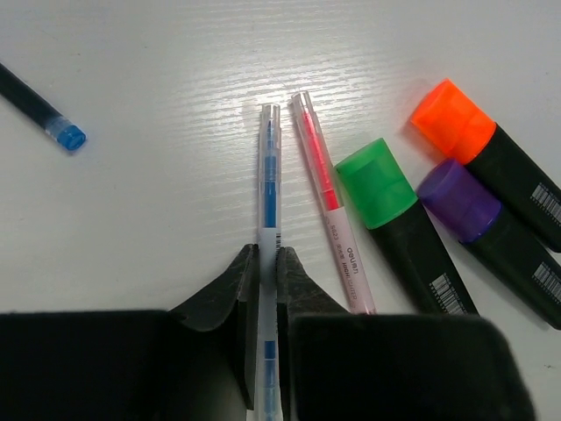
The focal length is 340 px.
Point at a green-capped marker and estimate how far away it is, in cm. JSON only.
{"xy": [396, 224], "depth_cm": 14.8}
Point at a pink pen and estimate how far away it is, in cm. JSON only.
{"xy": [329, 206], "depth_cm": 15.1}
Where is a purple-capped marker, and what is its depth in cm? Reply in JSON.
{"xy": [478, 224], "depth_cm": 15.3}
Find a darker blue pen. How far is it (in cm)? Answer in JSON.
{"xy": [39, 112], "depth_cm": 13.3}
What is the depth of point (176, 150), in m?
0.145
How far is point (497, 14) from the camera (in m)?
0.173
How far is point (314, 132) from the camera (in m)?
0.151
